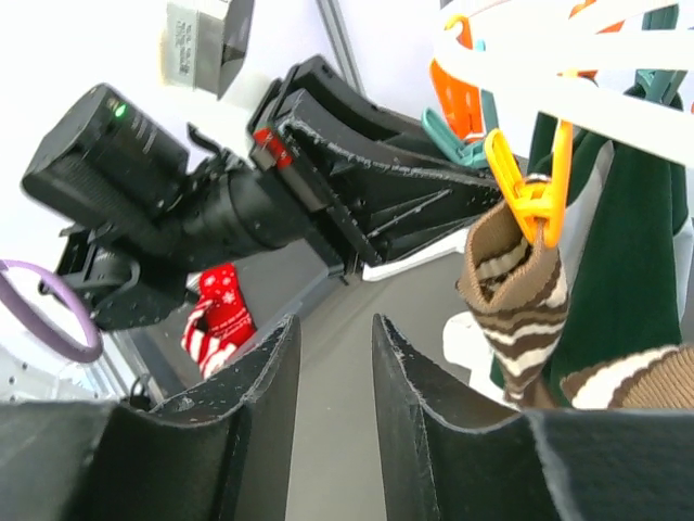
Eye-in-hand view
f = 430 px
How far does the TCP still need to travel forward to reach the level of the striped sock at 521,282 (m)?
Answer:
0.032 m
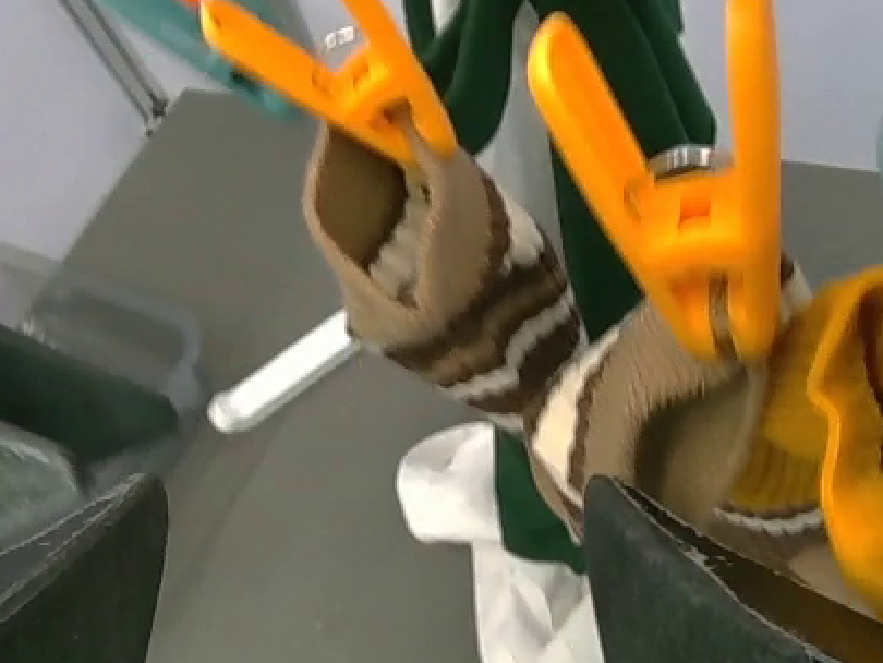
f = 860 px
How far does the TCP still need to travel forward to reach the level of the white sock at 539,609 (m)?
Answer:
0.154 m
